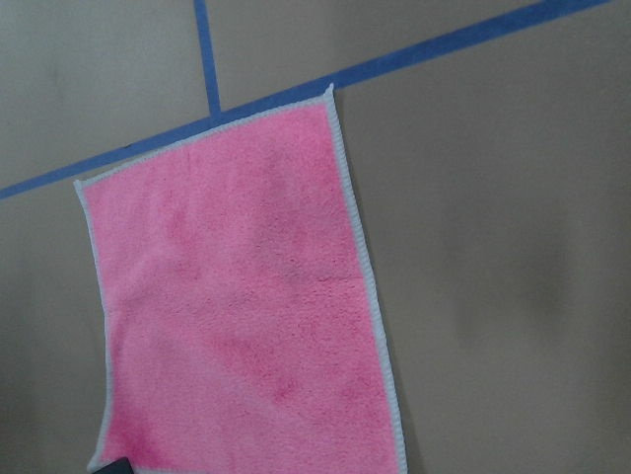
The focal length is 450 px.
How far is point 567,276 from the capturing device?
209 mm

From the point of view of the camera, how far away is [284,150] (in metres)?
0.281

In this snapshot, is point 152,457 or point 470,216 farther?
point 152,457

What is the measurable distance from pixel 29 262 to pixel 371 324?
0.357m

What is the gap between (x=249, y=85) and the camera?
295 mm

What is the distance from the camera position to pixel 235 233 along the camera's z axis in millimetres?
303

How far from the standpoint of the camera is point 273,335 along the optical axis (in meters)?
0.289

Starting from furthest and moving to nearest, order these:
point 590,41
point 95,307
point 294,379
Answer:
1. point 95,307
2. point 294,379
3. point 590,41

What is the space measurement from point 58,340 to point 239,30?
31.9cm

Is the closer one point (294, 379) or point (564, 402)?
point (564, 402)

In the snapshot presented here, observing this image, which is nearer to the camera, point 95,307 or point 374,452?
point 374,452

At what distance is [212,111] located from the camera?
12.28 inches

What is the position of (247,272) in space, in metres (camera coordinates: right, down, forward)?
(-0.044, 0.024, 0.297)

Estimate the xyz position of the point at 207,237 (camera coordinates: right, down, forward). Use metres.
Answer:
(-0.075, 0.001, 0.315)

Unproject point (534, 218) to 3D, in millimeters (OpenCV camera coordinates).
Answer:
(103, -8, 214)

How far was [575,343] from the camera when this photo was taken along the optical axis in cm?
20.8

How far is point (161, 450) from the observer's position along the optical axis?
34.8 centimetres

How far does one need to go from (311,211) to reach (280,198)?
0.024m

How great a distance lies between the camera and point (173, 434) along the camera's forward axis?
0.341 m

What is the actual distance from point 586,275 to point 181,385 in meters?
0.271

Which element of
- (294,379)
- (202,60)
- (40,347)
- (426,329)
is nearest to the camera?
(426,329)

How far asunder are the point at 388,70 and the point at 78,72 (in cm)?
28.2

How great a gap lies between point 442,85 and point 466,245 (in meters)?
0.083
